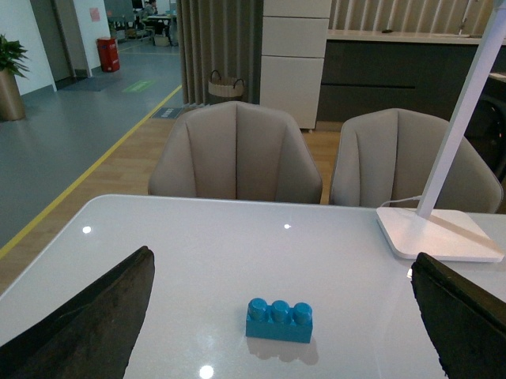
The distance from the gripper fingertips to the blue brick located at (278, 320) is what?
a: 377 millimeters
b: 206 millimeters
a

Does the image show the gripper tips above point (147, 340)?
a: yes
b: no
a

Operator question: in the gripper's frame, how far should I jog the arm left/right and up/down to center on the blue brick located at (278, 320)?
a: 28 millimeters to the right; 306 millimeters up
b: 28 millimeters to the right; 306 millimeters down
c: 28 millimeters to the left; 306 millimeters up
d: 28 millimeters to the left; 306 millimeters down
b

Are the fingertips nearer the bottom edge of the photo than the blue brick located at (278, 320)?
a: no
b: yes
a

